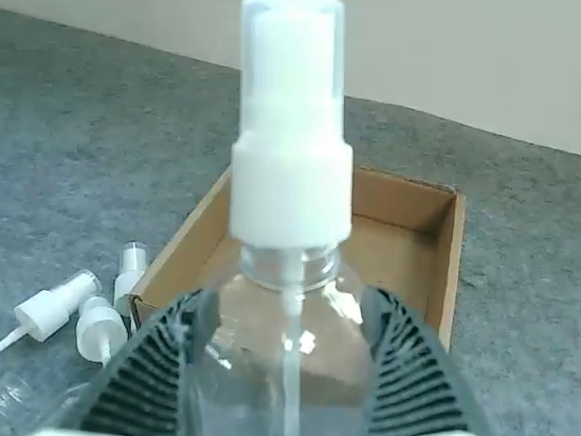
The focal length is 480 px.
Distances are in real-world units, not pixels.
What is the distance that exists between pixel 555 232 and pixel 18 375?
0.356 meters

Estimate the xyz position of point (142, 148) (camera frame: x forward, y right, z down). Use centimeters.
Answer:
(39.8, -12.3, -5.7)

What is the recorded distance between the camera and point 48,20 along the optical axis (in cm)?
58.4

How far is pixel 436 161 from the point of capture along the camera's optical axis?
41.0 cm

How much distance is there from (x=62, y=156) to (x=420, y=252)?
285mm

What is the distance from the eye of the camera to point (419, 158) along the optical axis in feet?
1.355

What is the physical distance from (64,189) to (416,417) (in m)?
0.335

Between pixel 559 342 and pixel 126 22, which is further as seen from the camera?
pixel 126 22

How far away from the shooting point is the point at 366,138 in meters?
0.431

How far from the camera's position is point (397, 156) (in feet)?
1.353

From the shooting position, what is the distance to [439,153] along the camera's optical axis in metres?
0.419

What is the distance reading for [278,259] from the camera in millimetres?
86

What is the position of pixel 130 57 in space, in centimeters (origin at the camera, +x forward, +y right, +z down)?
(52.2, -17.3, -17.4)

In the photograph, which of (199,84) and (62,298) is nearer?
(62,298)

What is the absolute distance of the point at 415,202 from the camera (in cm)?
32.5

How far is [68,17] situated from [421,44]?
41.6 cm

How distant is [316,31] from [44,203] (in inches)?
12.59

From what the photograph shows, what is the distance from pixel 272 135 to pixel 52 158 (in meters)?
0.356

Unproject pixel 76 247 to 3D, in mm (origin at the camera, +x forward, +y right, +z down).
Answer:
(314, -138, 19)

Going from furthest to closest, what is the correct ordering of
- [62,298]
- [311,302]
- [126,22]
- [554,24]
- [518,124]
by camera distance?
[126,22] > [518,124] > [554,24] > [62,298] > [311,302]

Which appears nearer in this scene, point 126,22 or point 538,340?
point 538,340

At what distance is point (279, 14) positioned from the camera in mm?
75

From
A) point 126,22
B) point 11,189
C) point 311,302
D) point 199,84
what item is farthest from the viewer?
point 126,22
